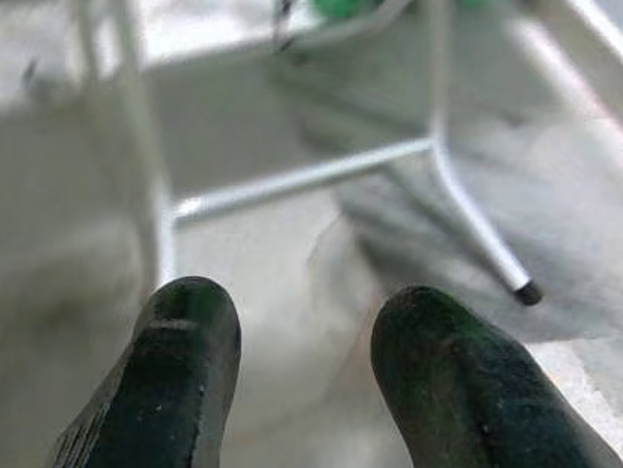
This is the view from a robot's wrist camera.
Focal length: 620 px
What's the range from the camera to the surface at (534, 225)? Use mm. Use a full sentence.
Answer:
The camera sees the surface at (534, 225) at a depth of 867 mm.
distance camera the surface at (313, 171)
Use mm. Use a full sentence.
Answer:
Along the camera's viewing axis, the surface at (313, 171) is 851 mm out.
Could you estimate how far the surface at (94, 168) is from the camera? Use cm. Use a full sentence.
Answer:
The camera is separated from the surface at (94, 168) by 86.0 cm.
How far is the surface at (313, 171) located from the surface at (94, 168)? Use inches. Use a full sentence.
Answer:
The distance of the surface at (313, 171) from the surface at (94, 168) is about 12.3 in.
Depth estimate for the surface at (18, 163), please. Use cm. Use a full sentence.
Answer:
The surface at (18, 163) is at a depth of 85.9 cm.
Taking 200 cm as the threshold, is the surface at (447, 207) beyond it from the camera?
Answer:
Nope.
